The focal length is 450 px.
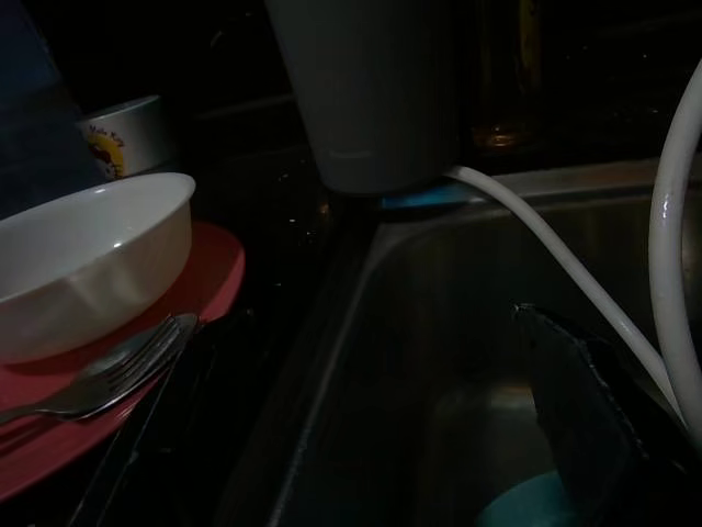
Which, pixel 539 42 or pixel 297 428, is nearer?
pixel 297 428

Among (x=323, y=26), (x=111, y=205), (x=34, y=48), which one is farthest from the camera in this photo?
(x=34, y=48)

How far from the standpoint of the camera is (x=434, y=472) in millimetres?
324

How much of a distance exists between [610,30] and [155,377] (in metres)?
0.379

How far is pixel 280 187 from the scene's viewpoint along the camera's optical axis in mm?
363

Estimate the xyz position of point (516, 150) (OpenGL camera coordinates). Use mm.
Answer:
(117, 71, -315)

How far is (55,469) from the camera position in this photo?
5.40 inches

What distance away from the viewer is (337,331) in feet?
0.758

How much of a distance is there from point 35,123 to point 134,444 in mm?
424

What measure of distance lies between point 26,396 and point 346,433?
0.141 meters

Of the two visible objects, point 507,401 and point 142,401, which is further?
point 507,401

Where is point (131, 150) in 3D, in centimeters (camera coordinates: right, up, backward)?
(-20.6, 9.4, -41.8)

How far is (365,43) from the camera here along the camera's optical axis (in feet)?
0.834

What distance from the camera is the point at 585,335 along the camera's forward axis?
3.19 inches

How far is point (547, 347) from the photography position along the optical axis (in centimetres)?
9.0

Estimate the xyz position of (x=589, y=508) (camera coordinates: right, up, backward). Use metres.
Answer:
(0.040, -0.043, -0.073)

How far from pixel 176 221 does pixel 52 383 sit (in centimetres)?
8.9

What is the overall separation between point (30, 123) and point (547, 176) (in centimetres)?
42.0

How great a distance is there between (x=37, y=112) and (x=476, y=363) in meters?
0.428

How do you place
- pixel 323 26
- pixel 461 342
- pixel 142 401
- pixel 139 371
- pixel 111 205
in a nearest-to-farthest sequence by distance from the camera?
1. pixel 142 401
2. pixel 139 371
3. pixel 323 26
4. pixel 111 205
5. pixel 461 342

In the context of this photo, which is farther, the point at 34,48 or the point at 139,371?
the point at 34,48

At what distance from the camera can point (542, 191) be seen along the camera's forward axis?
0.996ft

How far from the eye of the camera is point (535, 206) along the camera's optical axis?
0.986ft
